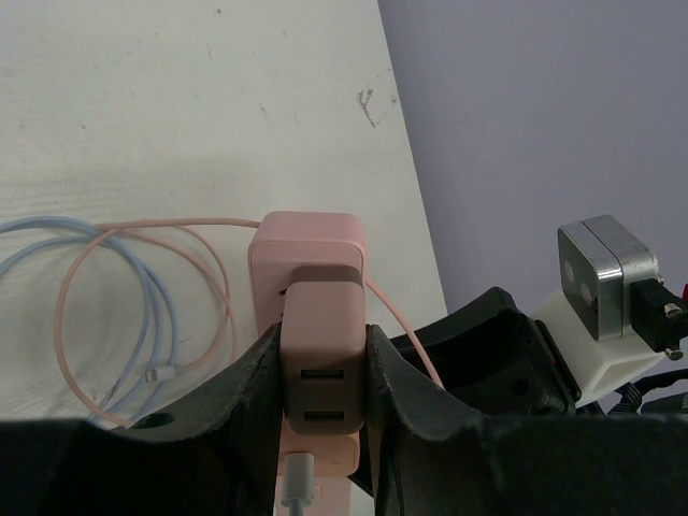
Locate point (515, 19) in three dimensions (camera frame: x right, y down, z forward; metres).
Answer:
(0.208, -0.305, 0.524)

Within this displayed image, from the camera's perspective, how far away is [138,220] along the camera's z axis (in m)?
0.267

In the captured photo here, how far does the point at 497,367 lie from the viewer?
206 millimetres

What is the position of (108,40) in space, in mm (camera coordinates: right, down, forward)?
(-155, -141, 264)

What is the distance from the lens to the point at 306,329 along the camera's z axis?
125 millimetres

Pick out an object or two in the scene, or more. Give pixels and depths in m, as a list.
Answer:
- pink charger plug (323,348): 0.120 m

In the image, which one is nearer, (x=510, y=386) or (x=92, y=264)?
(x=510, y=386)

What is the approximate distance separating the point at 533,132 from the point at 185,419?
578mm

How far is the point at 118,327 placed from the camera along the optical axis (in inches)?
9.90

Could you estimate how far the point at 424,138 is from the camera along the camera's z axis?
0.626 meters

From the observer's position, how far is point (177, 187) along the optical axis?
292mm

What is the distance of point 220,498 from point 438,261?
62.1 centimetres

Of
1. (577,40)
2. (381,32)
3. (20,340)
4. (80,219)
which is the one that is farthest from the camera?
(381,32)

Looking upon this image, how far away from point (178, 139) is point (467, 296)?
489 millimetres

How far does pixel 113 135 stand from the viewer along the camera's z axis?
260mm

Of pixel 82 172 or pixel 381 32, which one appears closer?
pixel 82 172

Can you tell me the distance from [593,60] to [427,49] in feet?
0.704

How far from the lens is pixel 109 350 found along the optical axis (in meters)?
0.246
